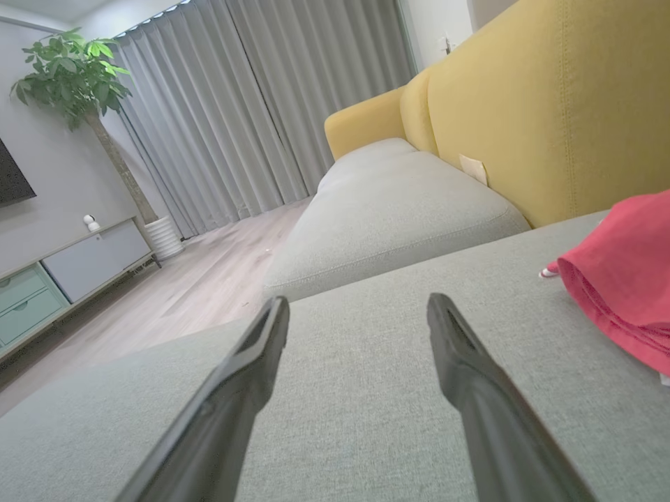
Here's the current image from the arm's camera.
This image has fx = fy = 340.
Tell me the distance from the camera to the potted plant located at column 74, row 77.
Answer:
2.830 m.
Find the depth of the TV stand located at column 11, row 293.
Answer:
1.889 m.
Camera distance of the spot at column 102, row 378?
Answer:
0.480 m.
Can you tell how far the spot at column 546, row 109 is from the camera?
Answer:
0.519 m.
